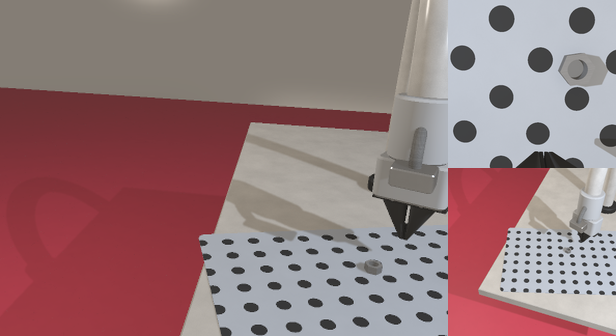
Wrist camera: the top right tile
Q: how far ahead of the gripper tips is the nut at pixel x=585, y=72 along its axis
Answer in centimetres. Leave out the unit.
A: 3
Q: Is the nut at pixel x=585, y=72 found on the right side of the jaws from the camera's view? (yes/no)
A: yes
